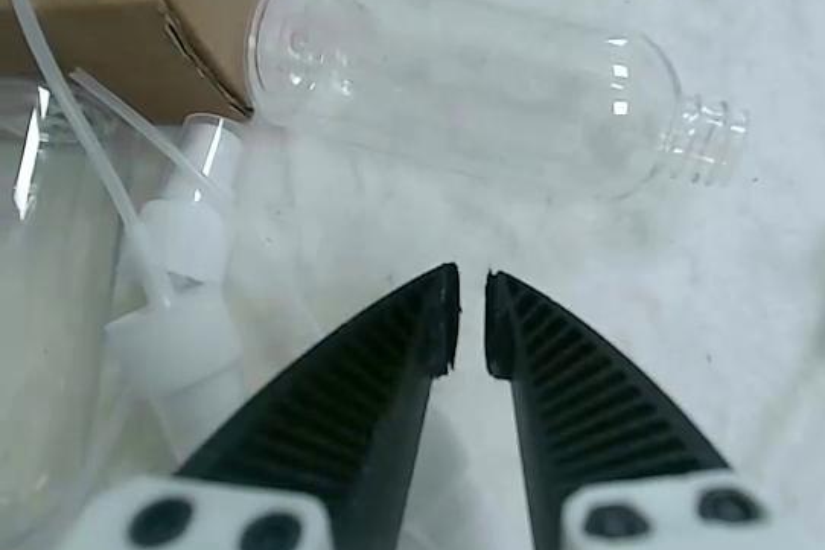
1. In the real world, how long is the bottle at pixel column 381, row 63? In millimeters, please. Roughly is fine. Spell it out.
One hundred thirty-four millimetres
